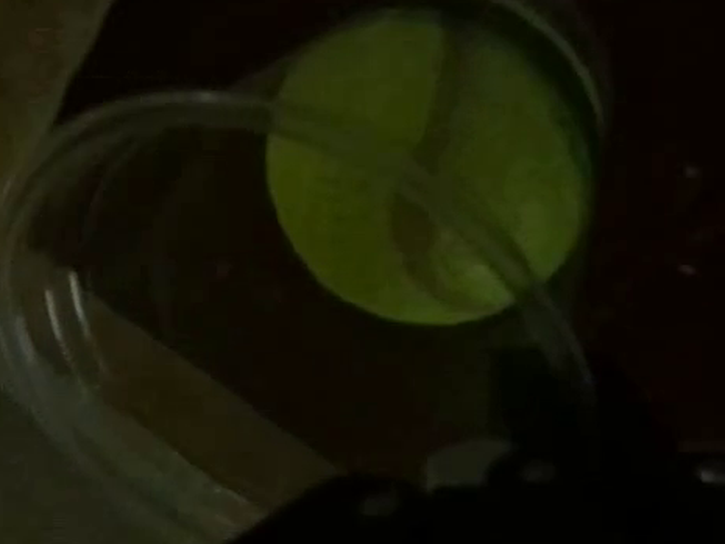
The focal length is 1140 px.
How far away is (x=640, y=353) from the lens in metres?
0.429

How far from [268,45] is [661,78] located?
0.429 ft

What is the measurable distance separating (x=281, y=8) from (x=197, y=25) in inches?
1.32

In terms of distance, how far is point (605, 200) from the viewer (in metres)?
0.388

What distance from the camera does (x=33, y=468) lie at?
1843 mm

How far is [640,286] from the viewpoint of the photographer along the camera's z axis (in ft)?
1.337

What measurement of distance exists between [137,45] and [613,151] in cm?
17.0

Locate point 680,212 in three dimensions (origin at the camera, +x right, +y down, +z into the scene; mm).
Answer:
(106, -20, 381)

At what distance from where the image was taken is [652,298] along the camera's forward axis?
0.410 metres

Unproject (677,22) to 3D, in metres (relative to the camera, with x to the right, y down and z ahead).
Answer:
(0.092, -0.073, 0.335)

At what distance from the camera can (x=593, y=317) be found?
425 mm

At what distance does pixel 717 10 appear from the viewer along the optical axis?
329 millimetres

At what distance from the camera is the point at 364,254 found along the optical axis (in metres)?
0.185

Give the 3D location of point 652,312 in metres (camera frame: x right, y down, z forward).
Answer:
(0.105, 0.015, 0.414)

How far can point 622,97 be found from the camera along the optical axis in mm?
358
